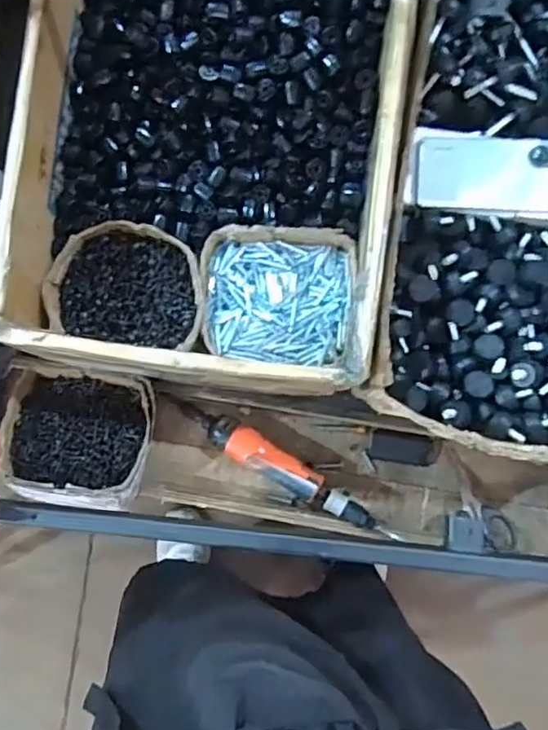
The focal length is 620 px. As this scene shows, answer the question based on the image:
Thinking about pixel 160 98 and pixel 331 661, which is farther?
pixel 160 98

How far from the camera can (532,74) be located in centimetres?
68.2

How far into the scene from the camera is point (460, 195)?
651 millimetres

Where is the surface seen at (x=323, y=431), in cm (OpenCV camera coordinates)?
(5.7, 7.9, 74.5)

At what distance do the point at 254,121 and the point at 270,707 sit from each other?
556 mm

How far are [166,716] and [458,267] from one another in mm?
493

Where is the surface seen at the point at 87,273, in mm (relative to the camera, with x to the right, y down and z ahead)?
(-202, -99, 649)

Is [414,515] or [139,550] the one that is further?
[139,550]

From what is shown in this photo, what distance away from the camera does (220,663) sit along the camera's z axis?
467 mm

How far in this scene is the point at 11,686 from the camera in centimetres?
136.8

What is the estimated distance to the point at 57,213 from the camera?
0.642 meters

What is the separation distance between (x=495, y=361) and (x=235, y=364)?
278mm

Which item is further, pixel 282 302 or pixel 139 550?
pixel 139 550

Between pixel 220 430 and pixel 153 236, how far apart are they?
234 mm

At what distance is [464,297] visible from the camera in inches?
25.72

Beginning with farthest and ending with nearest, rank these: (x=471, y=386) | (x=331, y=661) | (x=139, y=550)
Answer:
(x=139, y=550)
(x=471, y=386)
(x=331, y=661)

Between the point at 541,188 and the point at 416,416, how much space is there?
280mm

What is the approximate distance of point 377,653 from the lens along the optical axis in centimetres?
56.6

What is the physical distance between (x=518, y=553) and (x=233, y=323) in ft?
1.318

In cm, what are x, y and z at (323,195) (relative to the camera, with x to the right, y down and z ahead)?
(5.0, -18.0, 66.4)

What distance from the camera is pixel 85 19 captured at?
2.154 ft

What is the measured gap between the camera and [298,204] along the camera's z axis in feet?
2.200

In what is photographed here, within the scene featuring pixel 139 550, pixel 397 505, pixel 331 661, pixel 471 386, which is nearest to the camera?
pixel 331 661
